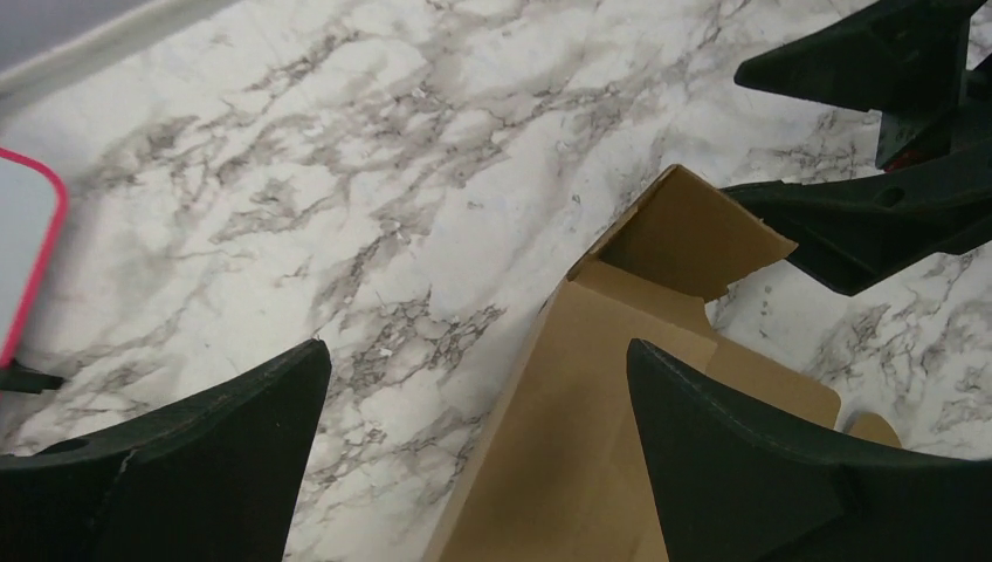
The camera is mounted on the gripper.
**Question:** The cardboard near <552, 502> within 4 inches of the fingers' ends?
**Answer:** Yes

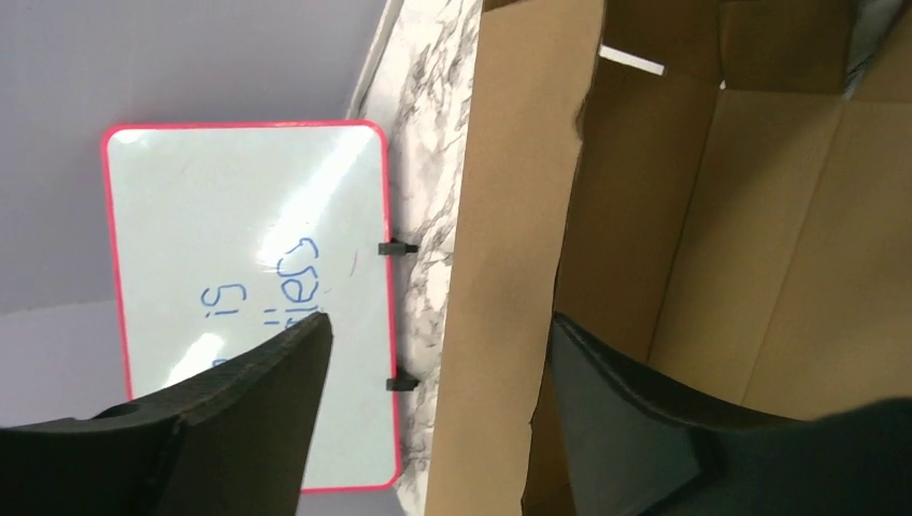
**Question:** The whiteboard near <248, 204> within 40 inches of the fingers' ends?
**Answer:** Yes

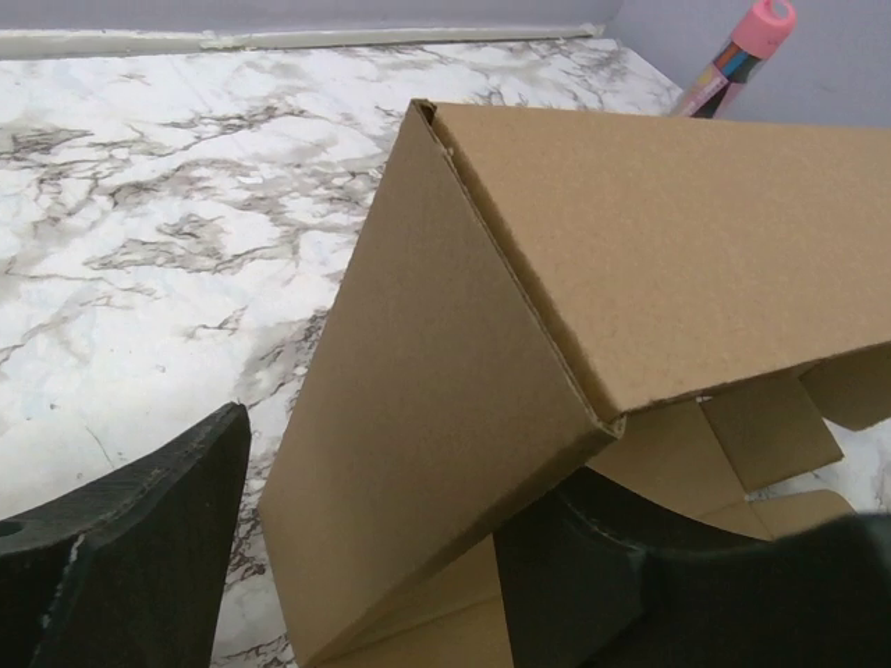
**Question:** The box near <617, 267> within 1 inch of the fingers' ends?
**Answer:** No

